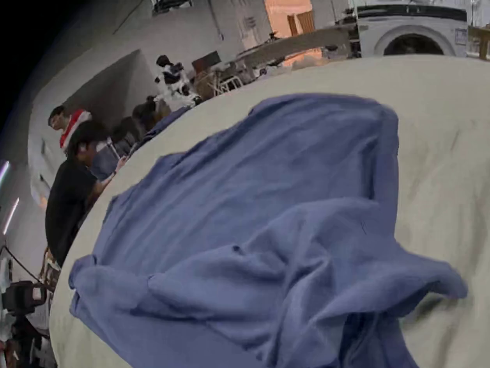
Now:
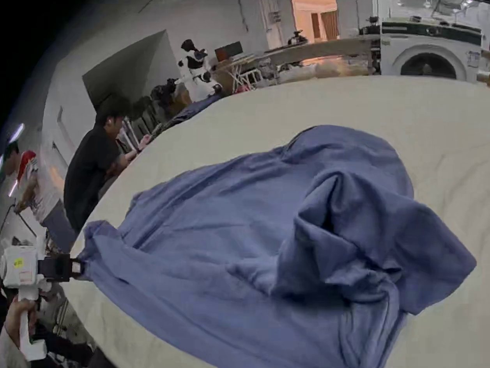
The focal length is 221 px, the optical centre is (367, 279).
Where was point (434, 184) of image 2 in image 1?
[455, 175]
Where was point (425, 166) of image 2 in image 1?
[435, 148]
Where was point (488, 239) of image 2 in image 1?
out of view
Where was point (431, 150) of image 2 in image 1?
[438, 126]
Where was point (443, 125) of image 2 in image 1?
[445, 97]
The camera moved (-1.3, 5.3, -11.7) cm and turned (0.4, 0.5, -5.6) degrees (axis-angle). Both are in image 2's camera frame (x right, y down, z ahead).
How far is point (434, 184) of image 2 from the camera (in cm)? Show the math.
Match in image 1: (455, 175)
Lens distortion: too large to triangulate
Estimated depth ≈ 28.1 cm
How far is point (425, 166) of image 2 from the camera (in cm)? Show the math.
Match in image 1: (435, 148)
Lens distortion: too large to triangulate
Estimated depth ≈ 30.2 cm
